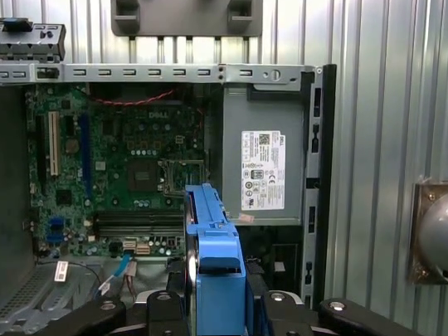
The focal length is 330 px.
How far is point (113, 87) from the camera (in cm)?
30.7
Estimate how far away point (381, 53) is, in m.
0.465
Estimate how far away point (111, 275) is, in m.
0.462
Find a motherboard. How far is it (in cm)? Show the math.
Position in the image: (112, 165)
Opposite edges: (29, 170), (205, 170)
Span in the image = 205 − 29 = 176 px
Physical span ≈ 24.3 cm
Distance from the camera = focal length × physical span / span in the image = 330 × 24.3 / 176 = 45.6 cm
